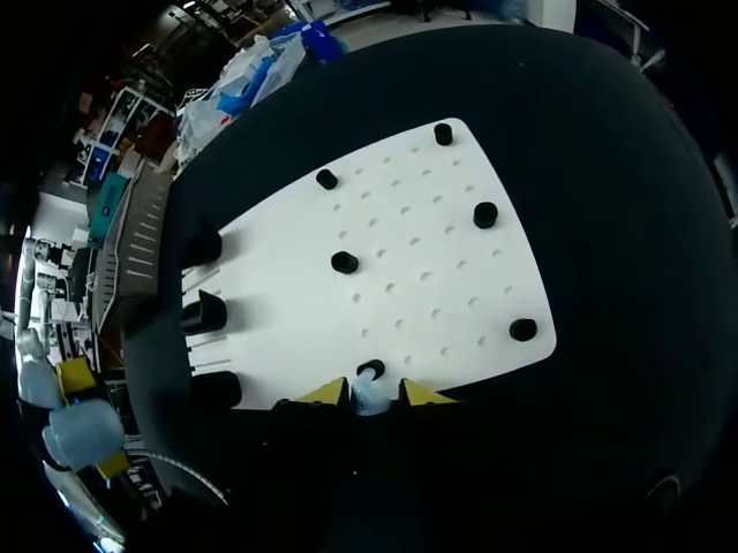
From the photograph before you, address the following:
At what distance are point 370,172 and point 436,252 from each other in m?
0.07

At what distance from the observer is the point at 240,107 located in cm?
41.4

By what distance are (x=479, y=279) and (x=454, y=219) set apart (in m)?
0.04

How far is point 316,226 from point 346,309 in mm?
58

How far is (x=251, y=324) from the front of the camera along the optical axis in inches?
6.38

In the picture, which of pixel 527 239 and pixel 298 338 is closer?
pixel 527 239

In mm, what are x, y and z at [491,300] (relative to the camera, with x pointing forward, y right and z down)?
(113, 59, 6)

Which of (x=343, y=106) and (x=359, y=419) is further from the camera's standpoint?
(x=343, y=106)

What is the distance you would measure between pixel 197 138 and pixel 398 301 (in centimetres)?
92.3

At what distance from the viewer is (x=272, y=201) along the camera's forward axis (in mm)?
169

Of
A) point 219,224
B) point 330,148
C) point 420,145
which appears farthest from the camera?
point 219,224

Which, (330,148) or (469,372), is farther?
(330,148)

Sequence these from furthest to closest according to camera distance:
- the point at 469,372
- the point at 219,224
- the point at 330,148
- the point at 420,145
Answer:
the point at 219,224 > the point at 330,148 > the point at 420,145 > the point at 469,372

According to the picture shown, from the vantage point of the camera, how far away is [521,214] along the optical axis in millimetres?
117

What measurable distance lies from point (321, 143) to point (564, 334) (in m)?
0.22

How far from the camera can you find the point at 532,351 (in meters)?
0.10

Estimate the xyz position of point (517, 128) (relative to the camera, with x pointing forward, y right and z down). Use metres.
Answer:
(0.120, 0.100, -0.112)

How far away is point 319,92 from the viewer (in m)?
0.18

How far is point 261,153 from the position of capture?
0.20 metres

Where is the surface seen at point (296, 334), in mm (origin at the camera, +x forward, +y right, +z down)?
(148, -49, 29)

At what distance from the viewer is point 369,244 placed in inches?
5.41

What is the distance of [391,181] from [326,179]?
0.135 feet

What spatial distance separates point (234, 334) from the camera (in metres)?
0.17
